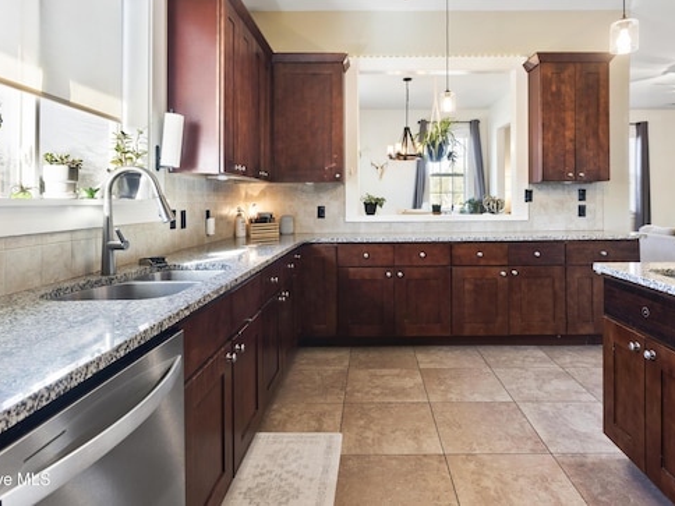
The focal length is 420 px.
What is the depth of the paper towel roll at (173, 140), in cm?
229.1
